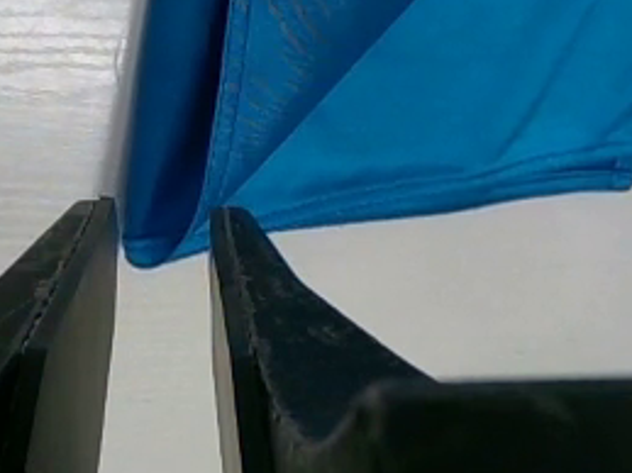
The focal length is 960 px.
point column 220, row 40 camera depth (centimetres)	25
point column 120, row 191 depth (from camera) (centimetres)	26
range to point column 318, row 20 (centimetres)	27
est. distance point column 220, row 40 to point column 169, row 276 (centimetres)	8
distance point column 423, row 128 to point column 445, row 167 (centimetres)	2
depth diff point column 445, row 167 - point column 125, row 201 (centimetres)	7
